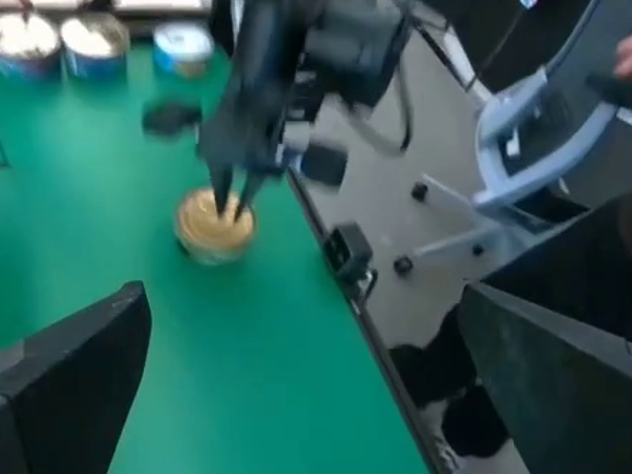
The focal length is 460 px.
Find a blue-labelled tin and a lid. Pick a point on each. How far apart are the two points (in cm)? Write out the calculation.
Blue-labelled tin: at (94, 32), depth ~ 61.1 cm
Lid: at (182, 40), depth ~ 65.6 cm
Difference in the image plane ~ 11.0 cm
Depth difference = 65.6 - 61.1 = 4.5 cm
Straight-line distance = sqrt(difference in the image plane**2 + depth difference**2) = sqrt(11.0**2 + 4.5**2) = 11.9 cm
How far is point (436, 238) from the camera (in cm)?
171.7
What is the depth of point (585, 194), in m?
1.176
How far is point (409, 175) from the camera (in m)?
1.888
